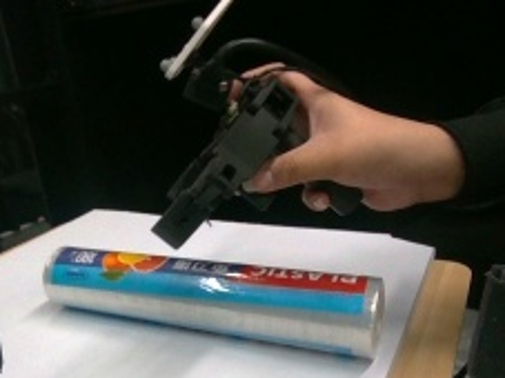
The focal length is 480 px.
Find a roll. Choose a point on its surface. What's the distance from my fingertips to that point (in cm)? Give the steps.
Where the fingertips would meet: pixel (230, 294), depth ≈ 11.4 cm
Roll: pixel (212, 290), depth ≈ 38.6 cm
Ahead = object depth - fingertip depth = 38.6 - 11.4 = 27.2 cm
Right of the fingertips ≈ 0.9 cm
Down from the fingertips ≈ 1.4 cm
Straight-line distance = √(ahead² + right² + down²) = √(27.2² + 0.9² + 1.4²) = 27.3 cm
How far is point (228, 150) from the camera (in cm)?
30.4
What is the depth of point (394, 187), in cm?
32.2
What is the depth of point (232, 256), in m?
0.560
